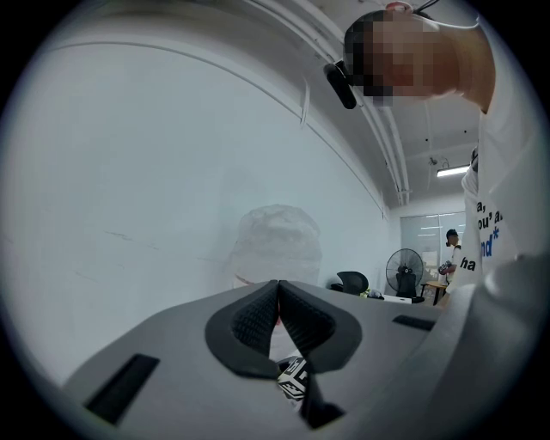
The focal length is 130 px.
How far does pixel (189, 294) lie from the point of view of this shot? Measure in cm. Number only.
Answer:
34.2
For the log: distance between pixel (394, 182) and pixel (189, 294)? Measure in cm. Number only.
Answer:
312.2
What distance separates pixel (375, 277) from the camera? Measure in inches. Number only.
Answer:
71.2
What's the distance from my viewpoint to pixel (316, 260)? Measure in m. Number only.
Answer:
0.330
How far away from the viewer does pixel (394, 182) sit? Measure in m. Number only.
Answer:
1.935
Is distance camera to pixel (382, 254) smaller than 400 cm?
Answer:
Yes
